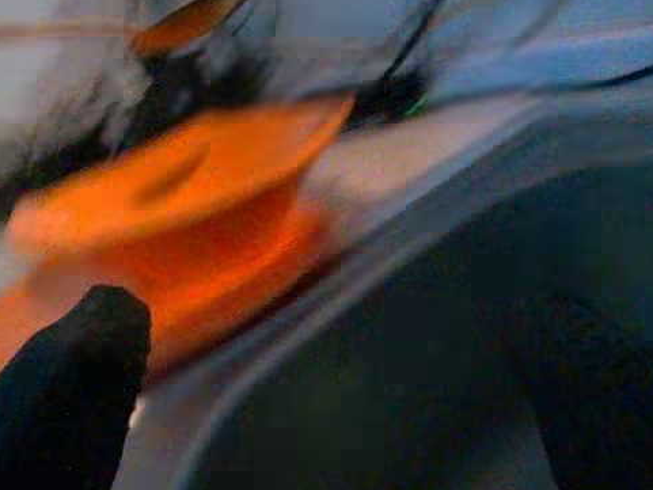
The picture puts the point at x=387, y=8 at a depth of 0.513 metres.
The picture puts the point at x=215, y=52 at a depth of 0.665 metres.
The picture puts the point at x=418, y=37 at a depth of 0.494 metres.
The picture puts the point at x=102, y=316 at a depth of 0.085 metres.
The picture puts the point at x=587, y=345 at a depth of 0.083 metres.
